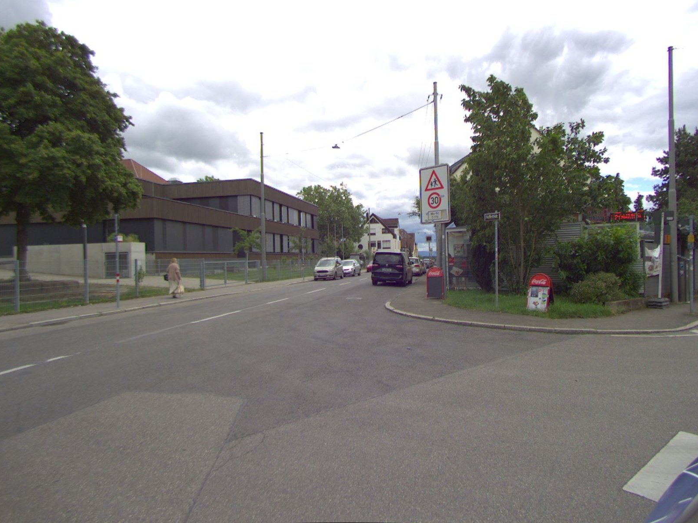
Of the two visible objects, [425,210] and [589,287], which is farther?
[425,210]

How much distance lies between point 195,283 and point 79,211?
793cm

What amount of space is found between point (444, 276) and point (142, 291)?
1317cm

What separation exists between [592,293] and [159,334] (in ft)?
38.5

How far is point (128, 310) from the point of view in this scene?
45.5 ft

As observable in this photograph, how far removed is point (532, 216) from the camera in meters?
15.1

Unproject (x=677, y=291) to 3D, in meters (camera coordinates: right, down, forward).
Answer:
(12.32, 1.08, 16.23)

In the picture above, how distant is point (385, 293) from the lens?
59.9 ft

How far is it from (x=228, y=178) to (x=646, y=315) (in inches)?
1706

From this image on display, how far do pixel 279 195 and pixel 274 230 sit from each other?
202 inches

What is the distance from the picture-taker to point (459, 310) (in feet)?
39.6

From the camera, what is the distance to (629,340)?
8.47 metres

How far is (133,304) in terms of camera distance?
14.8 metres

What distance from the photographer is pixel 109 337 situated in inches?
324

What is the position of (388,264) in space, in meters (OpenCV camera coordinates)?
(2.17, 0.17, 23.54)

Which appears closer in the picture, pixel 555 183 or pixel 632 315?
pixel 632 315

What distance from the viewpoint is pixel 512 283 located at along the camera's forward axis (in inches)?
567

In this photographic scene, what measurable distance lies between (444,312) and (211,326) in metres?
6.05

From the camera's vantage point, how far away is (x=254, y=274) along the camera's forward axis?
33913 millimetres

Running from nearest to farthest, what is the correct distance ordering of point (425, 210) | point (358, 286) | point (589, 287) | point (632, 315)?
1. point (632, 315)
2. point (589, 287)
3. point (425, 210)
4. point (358, 286)

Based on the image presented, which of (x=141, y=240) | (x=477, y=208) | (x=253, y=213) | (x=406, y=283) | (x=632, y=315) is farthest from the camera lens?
(x=253, y=213)

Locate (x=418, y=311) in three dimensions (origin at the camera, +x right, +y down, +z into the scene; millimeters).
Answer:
(1925, 1339, 12067)

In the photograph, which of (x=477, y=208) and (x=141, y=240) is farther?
(x=141, y=240)
